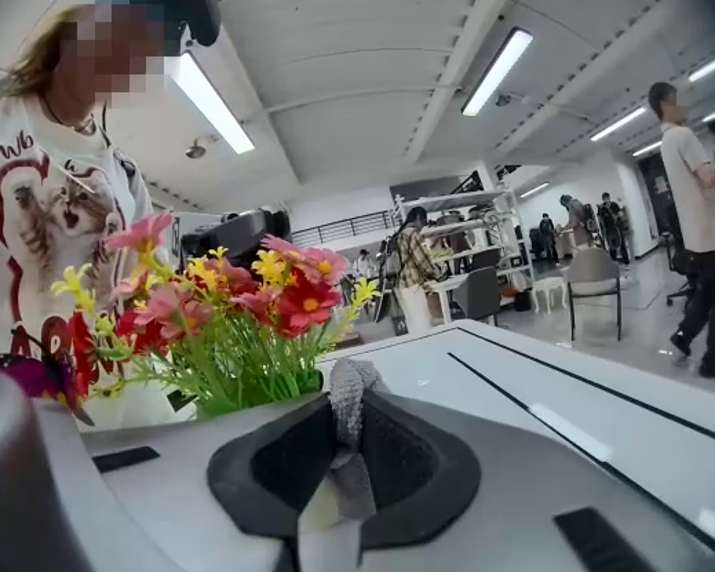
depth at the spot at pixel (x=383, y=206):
5.14m
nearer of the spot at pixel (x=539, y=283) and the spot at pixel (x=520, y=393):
the spot at pixel (x=520, y=393)
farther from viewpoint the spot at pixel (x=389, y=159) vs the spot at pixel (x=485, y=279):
the spot at pixel (x=389, y=159)
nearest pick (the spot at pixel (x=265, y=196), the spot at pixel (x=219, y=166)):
the spot at pixel (x=219, y=166)
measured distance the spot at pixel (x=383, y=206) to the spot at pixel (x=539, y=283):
3.88m
